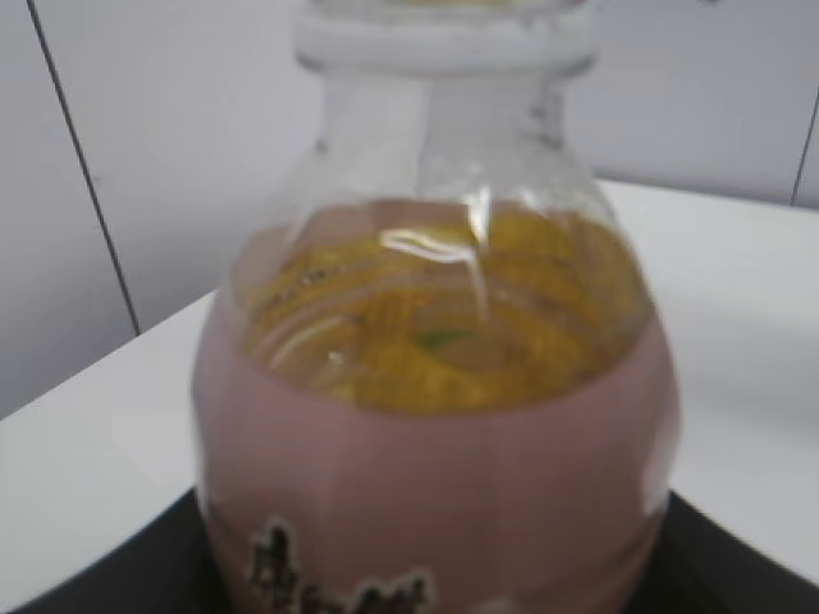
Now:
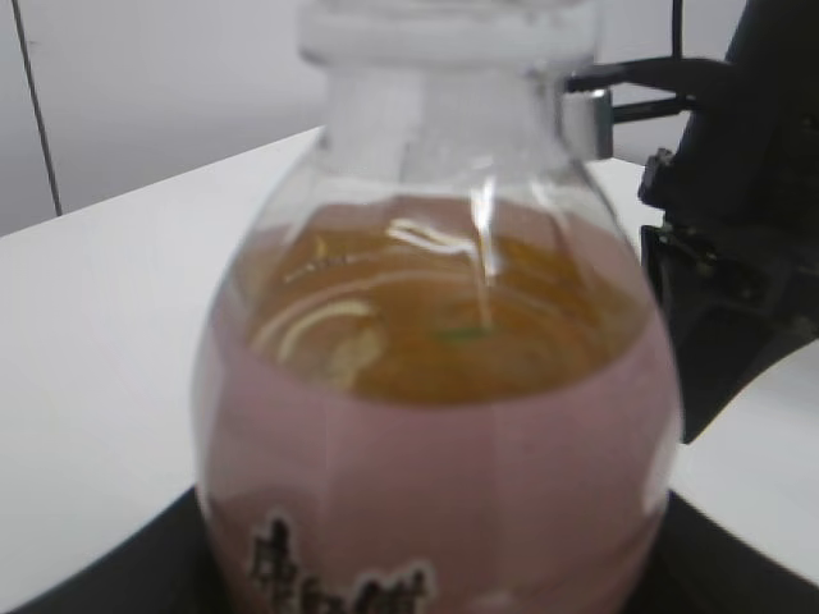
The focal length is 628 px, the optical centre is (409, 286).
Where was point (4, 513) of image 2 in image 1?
out of view
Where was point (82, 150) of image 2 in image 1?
[150, 263]
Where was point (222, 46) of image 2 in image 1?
[262, 145]
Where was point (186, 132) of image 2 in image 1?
[239, 228]
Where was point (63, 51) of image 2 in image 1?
[124, 181]
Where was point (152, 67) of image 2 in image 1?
[203, 177]
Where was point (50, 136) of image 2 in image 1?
[121, 257]
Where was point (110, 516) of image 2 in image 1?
out of view
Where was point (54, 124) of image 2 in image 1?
[123, 246]
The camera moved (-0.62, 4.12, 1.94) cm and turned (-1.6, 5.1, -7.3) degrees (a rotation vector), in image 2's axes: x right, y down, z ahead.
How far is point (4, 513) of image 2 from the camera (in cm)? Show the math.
Match in image 1: out of view, so can't triangulate
Depth ≈ 22.0 cm
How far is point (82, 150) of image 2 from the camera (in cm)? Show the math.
Match in image 1: (150, 263)
Lens distortion: small
Corrected for the turn = (150, 263) rotated by (1.6, -5.1, 7.3) degrees = (88, 206)
Parallax in y = 206 - 150 = 56 px
Pixels from centre = 206 - 286 = -80 px
Depth = (focal length * move down - pixels from centre * move ahead) / parallax = (628 * 4.12 - (-80) * 1.94) / 56 = (2587.36 - (-155.2)) / 56 = 2742.56 / 56 = 49.0 cm
